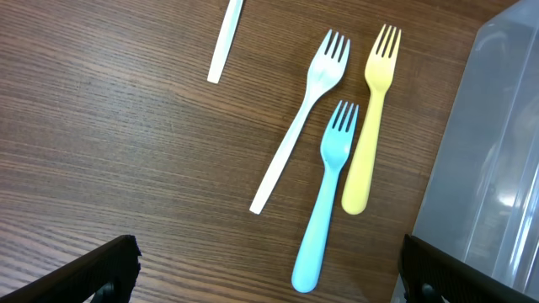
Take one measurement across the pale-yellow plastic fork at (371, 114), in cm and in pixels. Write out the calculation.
Actual size ≈ 16.6 cm
Edges: (352, 214), (388, 27)
Apparent size = √((388 - 352)² + (214 - 27)²) = 190 px
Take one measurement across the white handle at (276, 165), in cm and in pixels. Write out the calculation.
Actual size ≈ 10.3 cm
Edges: (253, 212), (309, 100)
Apparent size = √((309 - 253)² + (212 - 100)²) = 125 px
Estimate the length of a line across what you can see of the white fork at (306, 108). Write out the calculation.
Actual size ≈ 16.6 cm
Edges: (255, 212), (343, 36)
Apparent size = √((343 - 255)² + (212 - 36)²) = 197 px
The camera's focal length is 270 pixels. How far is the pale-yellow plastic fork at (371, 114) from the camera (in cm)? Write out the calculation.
Depth = focal length × actual size / apparent size = 270 × 16.6 / 190 = 23.6 cm
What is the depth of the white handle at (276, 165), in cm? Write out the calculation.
Depth = focal length × actual size / apparent size = 270 × 10.3 / 125 = 22.2 cm
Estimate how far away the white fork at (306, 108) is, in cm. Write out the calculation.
Depth = focal length × actual size / apparent size = 270 × 16.6 / 197 = 22.8 cm
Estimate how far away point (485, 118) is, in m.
0.249
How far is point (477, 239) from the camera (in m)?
0.205
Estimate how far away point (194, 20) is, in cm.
22.1
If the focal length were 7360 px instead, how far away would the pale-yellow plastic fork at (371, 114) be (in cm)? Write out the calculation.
Depth = focal length × actual size / apparent size = 7360 × 16.6 / 190 = 643.0 cm
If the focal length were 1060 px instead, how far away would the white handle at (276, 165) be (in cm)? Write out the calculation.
Depth = focal length × actual size / apparent size = 1060 × 10.3 / 125 = 87.3 cm
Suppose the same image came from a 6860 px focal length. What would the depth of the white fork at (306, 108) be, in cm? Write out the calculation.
Depth = focal length × actual size / apparent size = 6860 × 16.6 / 197 = 578.1 cm
